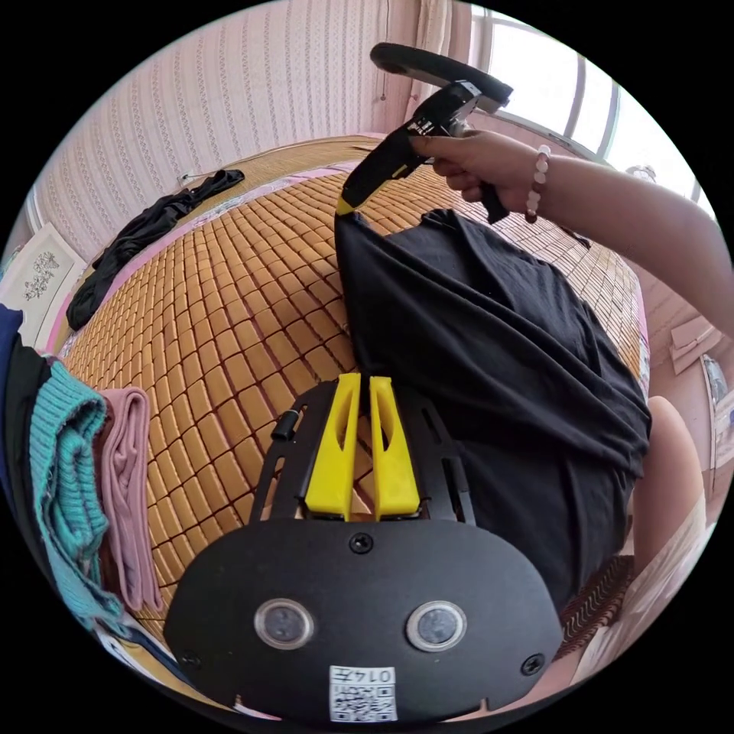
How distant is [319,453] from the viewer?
0.248 ft

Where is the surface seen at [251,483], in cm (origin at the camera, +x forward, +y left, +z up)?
(13.7, 9.1, -8.3)

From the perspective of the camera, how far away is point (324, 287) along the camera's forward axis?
222mm

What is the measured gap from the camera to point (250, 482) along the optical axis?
0.452 feet

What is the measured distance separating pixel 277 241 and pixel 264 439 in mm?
272

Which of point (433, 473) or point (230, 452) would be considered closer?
point (433, 473)

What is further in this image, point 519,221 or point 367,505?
point 519,221

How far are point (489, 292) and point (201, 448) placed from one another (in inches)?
13.12

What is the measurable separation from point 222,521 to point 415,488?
162mm

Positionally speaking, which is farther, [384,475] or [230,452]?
[230,452]

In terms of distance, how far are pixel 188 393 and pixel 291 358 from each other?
112mm

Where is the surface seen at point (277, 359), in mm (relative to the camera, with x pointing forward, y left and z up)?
(183, 84, 13)

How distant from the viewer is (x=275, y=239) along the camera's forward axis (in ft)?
0.868

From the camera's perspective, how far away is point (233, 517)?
0.407 ft

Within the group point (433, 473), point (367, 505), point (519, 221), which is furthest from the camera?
point (519, 221)

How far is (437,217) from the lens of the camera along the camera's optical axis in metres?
0.294

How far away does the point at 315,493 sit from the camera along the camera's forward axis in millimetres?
62

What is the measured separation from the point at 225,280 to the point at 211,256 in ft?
0.319

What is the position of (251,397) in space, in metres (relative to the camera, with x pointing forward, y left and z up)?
(0.167, 0.101, -0.020)

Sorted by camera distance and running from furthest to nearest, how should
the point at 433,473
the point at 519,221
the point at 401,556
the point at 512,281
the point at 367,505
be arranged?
the point at 519,221, the point at 512,281, the point at 367,505, the point at 433,473, the point at 401,556

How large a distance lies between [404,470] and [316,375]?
12.7 centimetres

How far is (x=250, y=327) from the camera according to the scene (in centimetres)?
19.7

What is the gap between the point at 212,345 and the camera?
18.6 cm
